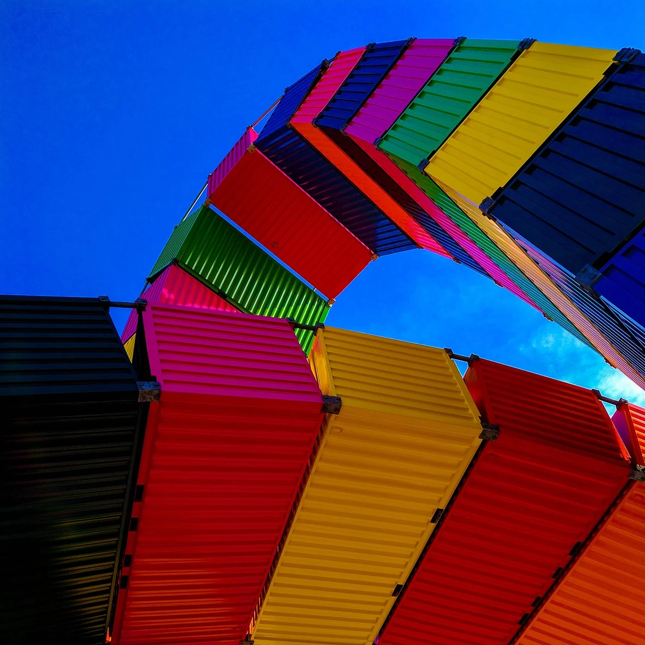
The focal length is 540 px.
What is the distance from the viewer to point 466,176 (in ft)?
27.6

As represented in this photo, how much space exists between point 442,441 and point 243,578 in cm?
360

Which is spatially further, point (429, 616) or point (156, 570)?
point (429, 616)

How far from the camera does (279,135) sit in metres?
15.9

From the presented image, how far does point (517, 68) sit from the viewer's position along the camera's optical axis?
8.63 m

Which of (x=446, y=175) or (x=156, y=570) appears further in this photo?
(x=446, y=175)

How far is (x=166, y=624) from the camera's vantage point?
8.05 metres

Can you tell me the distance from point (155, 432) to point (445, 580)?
536 centimetres

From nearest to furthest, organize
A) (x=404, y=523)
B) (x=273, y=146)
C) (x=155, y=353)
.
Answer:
1. (x=155, y=353)
2. (x=404, y=523)
3. (x=273, y=146)

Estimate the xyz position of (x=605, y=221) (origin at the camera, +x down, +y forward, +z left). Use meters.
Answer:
(-1.17, 6.25, -3.29)

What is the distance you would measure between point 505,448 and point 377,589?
3062 millimetres

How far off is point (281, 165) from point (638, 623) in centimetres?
1446

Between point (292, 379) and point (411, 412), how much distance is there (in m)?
1.75

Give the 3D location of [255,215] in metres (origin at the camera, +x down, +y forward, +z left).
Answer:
(-3.59, 18.01, 2.25)

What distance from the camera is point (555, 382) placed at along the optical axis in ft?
31.8

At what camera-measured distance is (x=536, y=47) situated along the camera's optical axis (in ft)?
27.7

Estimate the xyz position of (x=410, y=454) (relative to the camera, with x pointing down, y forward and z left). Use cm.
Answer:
(191, 779, -128)

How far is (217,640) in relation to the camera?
8.51 m

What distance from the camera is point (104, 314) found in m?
7.51

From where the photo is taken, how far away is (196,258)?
16527 millimetres

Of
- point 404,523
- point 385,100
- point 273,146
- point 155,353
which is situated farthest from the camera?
point 273,146

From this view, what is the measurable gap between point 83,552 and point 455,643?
6.37 m

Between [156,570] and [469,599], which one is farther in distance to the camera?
[469,599]
